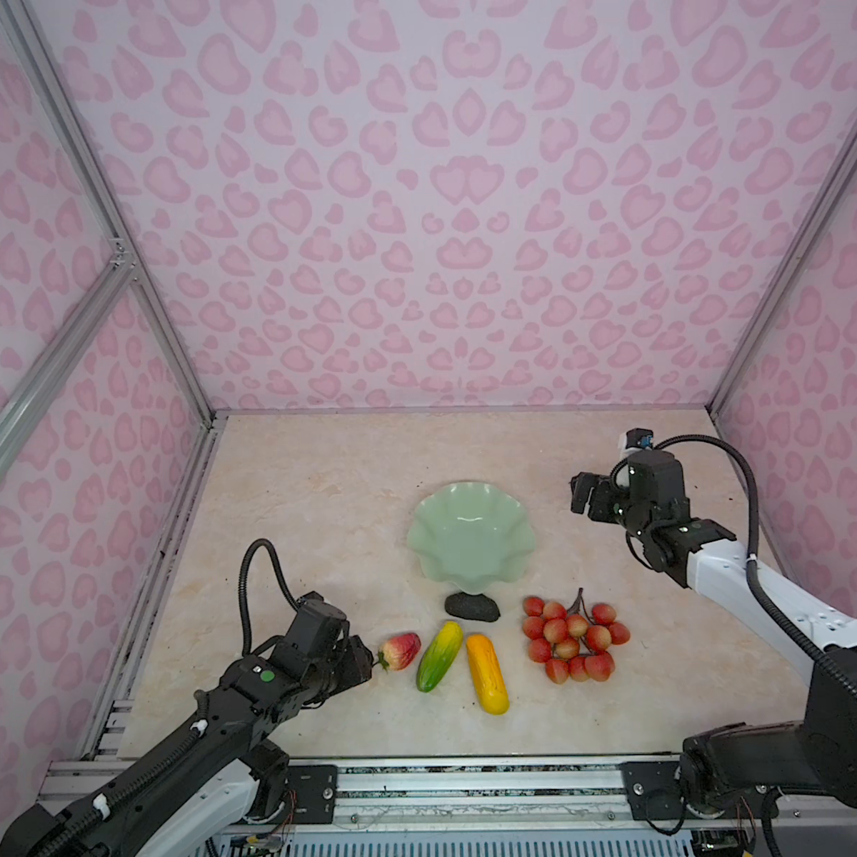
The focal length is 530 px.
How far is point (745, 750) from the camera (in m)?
0.587
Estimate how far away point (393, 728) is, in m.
0.810
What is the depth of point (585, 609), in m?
0.916
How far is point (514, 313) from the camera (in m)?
1.079
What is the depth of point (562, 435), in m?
1.191
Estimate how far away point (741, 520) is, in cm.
105.8
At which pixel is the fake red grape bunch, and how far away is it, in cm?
(575, 640), 86.8 cm
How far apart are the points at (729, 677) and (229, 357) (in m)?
1.117
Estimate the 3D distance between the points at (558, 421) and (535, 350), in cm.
17.7
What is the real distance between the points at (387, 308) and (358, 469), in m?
0.335
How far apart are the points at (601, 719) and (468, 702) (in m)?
0.204
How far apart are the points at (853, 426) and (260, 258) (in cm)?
106.9
